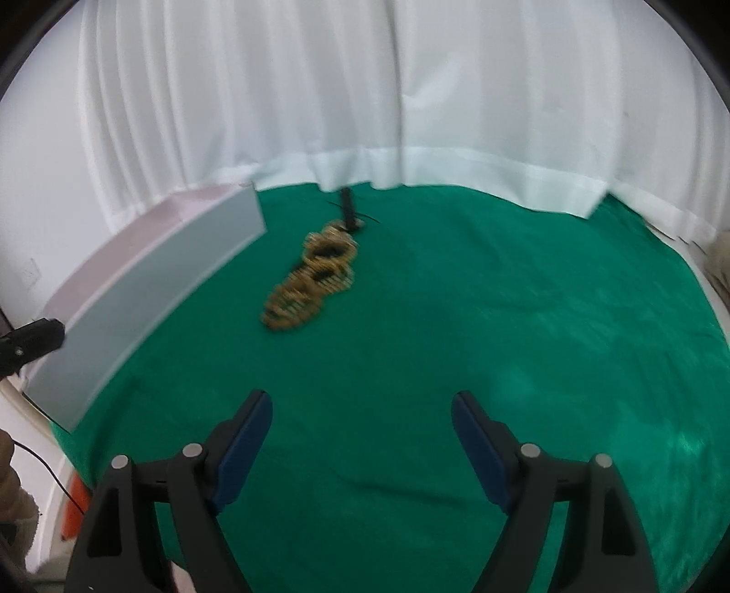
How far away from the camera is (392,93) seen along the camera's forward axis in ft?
1.331

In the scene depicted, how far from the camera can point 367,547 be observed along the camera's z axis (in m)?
0.127

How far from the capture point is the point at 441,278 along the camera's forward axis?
0.303m

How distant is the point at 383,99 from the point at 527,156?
28.5 cm

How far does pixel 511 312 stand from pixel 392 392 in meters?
0.146

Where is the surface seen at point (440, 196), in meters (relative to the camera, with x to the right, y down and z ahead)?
(0.145, -0.214, 0.475)

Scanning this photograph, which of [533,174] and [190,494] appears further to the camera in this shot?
[533,174]

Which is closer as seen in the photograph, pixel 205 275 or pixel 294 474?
pixel 294 474

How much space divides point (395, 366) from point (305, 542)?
155 millimetres

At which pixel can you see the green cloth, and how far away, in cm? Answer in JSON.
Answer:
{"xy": [502, 319], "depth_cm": 24.6}

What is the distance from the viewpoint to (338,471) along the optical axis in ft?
0.550

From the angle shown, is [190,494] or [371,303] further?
[371,303]

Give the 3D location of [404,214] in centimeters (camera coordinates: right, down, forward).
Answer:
(7.0, -15.9, 43.6)

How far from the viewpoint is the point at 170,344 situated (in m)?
0.278

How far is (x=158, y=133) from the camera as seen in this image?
22.15 inches

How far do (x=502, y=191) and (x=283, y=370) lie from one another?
497 millimetres

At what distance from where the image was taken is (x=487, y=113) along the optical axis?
0.381 metres

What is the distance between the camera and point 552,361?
20.2 centimetres
